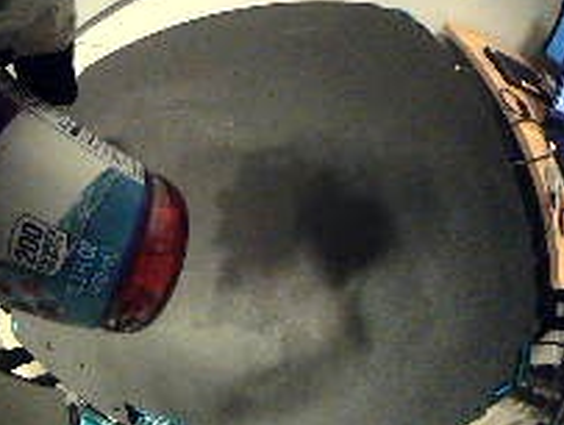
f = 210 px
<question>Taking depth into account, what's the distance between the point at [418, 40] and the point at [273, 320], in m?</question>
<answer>0.608 metres</answer>
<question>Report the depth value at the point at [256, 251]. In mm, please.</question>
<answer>235 millimetres</answer>
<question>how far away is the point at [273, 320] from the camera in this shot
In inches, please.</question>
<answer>8.3 inches</answer>
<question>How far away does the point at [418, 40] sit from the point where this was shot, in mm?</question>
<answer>339 millimetres</answer>
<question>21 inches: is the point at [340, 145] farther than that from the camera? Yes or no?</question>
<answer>no</answer>
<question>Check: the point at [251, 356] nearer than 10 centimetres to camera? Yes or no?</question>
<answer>no</answer>
